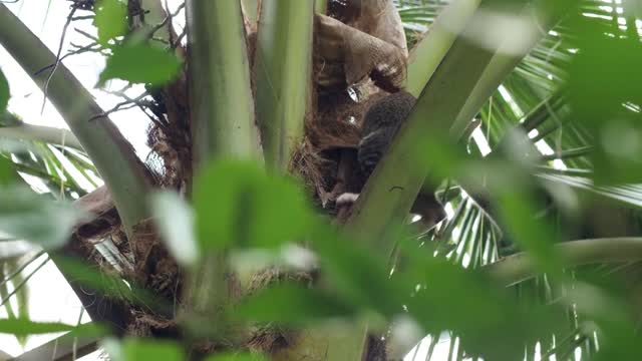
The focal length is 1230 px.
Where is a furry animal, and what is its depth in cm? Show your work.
Position in the image: (378, 145)
Endpoints: (374, 102), (424, 230)
Size in the image = √((424 − 374)² + (230 − 102)²) = 137 px
Physical size ≈ 32.0 cm
Distance from the camera = focal length × physical size ÷ size in the image = 1230 × 32.0 ÷ 137 = 287.3 cm
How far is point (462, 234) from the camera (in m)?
3.423
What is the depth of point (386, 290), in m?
1.222
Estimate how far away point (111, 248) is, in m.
2.544
